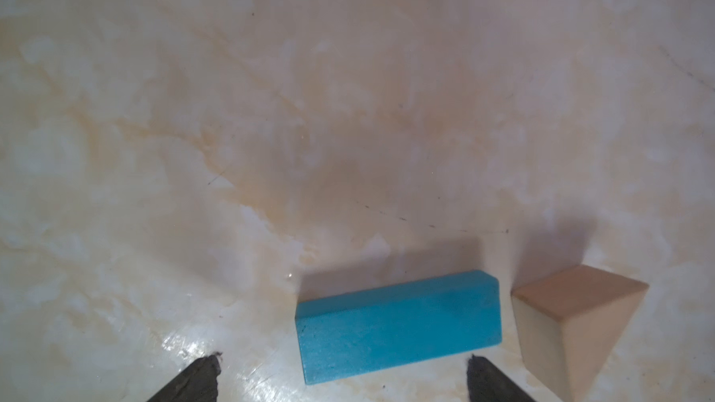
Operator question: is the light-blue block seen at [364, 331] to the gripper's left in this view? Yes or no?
no

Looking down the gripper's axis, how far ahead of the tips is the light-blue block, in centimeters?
2.0 cm

